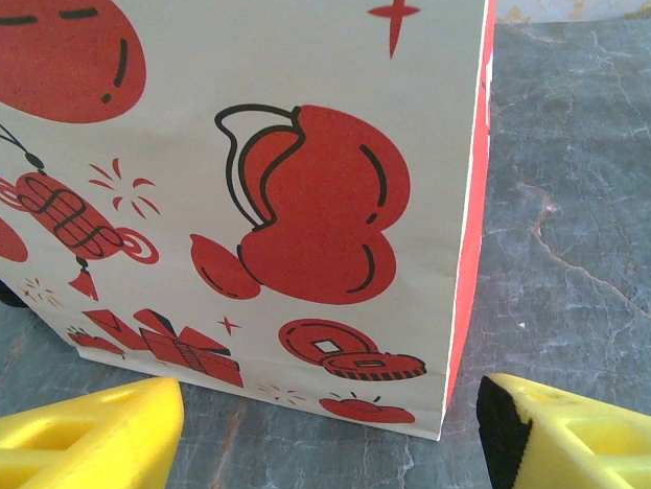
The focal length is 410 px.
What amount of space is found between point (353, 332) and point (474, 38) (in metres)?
0.09

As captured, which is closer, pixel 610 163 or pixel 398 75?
pixel 398 75

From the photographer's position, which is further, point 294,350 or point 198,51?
point 294,350

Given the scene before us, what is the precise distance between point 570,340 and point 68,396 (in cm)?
27.2

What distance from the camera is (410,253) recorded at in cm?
9.9

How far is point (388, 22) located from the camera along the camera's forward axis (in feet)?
0.21

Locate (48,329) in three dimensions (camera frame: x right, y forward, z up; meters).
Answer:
(-0.186, 0.270, -0.057)

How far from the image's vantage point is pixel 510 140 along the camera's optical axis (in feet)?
1.08

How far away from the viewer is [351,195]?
0.09 meters

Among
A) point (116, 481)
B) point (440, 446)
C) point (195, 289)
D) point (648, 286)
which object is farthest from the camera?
point (648, 286)

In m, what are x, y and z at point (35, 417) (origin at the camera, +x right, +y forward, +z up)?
(-0.052, 0.072, -0.031)

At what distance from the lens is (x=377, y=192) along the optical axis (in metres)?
0.09

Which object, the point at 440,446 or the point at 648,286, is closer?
the point at 440,446

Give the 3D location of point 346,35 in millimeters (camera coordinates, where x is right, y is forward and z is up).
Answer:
(3, 67, 34)

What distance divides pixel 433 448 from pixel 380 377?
58mm

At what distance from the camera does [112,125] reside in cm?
9.7

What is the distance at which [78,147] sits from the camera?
106 mm

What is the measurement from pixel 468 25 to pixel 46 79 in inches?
3.58

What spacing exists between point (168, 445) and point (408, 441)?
0.12m

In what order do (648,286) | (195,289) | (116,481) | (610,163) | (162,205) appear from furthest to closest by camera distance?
(610,163), (648,286), (195,289), (162,205), (116,481)

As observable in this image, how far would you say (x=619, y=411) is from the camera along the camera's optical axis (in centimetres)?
7.2

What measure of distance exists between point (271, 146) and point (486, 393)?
70mm

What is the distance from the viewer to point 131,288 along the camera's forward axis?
0.15m
